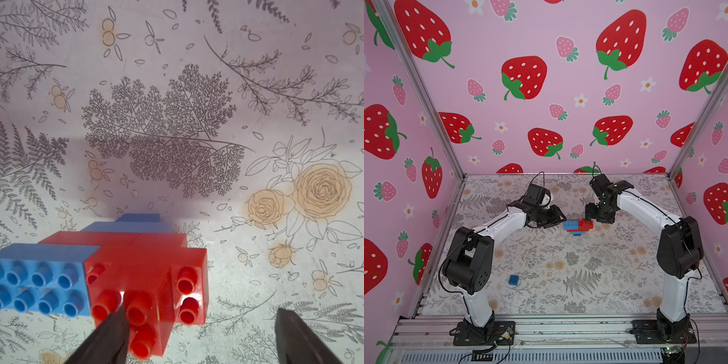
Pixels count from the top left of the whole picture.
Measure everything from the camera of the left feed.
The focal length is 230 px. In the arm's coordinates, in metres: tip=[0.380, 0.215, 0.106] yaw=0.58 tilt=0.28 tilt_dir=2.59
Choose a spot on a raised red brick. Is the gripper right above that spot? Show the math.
Raised red brick: at (151, 329)
Spot straight below the gripper: (221, 239)
Error right in the picture ≈ -0.025 m
Error up in the picture ≈ 0.000 m
Picture right, in the arm's axes = (cos(yaw), sin(yaw)) = (cos(0.58), sin(0.58)) = (0.836, 0.548)
Picture up, in the arm's axes = (-sin(yaw), cos(yaw)) = (-0.548, 0.836)
Move = error right · picture right + error up · picture up = -0.025 · (0.836, 0.548) + 0.000 · (-0.548, 0.836) = (-0.021, -0.014) m
Target = tip + move = (0.380, 0.215) + (-0.021, -0.014) = (0.359, 0.201) m
Distance to move = √((-0.021)² + (-0.014)²) = 0.025 m
Lined up (within 0.02 m)? 0.025 ≥ 0.02, so no
